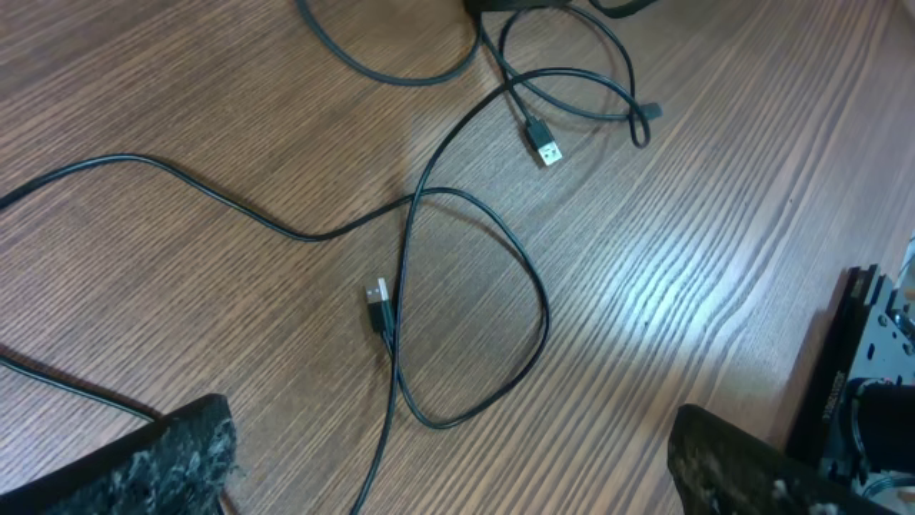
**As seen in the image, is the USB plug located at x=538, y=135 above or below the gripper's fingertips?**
In the image, the USB plug located at x=538, y=135 is above the gripper's fingertips.

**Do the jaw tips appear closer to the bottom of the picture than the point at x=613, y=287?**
Yes.

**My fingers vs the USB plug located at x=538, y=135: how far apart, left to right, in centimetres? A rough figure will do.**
It's 5 cm right.

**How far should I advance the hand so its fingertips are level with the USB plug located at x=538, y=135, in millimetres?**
252 mm from the fingertips.

